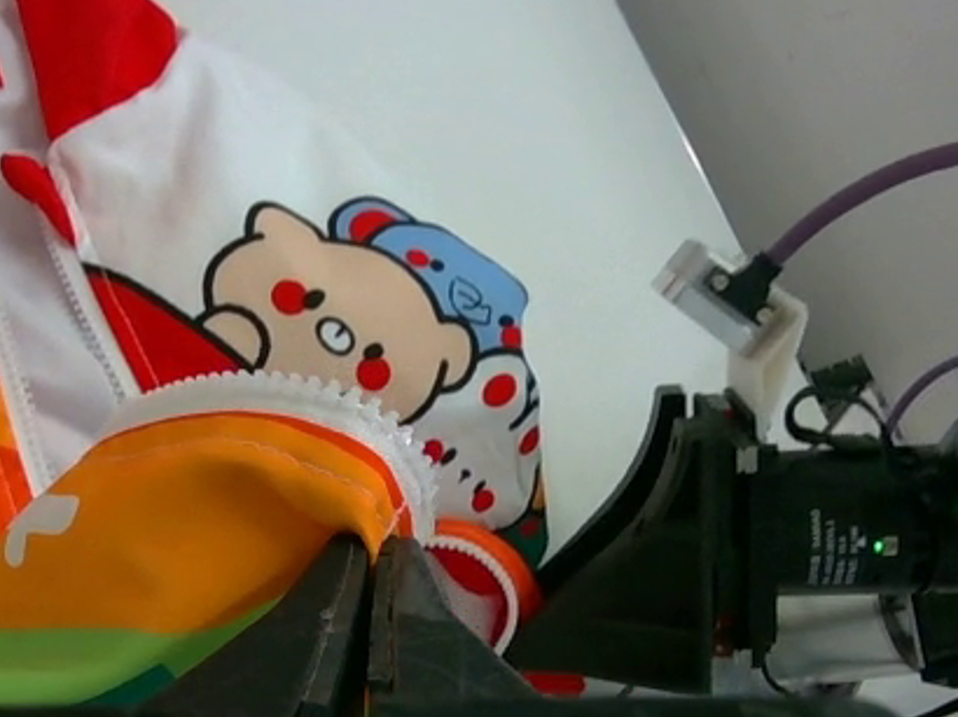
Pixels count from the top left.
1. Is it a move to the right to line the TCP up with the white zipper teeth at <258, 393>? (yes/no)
No
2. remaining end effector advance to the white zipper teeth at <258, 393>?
25mm
